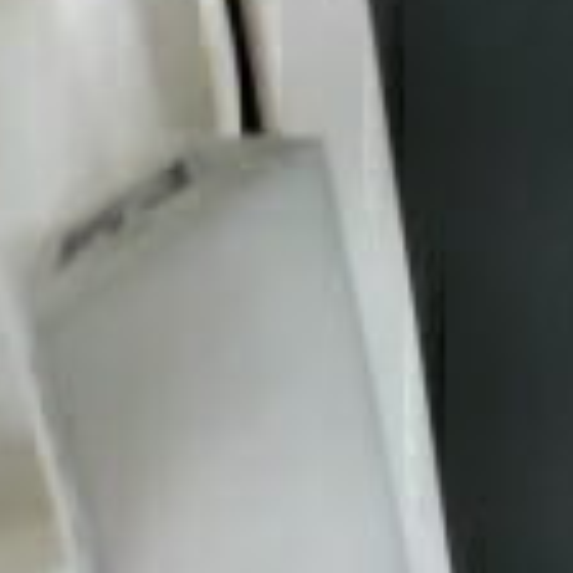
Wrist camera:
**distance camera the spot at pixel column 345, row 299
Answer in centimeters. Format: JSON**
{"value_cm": 9.7}

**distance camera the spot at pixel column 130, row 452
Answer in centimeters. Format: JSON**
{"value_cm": 9.3}

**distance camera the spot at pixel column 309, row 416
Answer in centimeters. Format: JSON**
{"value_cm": 9.7}

